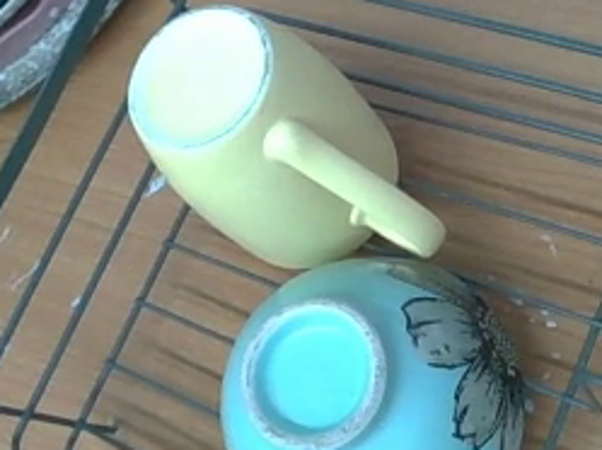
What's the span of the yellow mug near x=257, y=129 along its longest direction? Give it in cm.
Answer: 11.7cm.
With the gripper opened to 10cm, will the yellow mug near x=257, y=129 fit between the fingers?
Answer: Yes.
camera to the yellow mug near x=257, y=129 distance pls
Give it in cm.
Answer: 31.9cm.
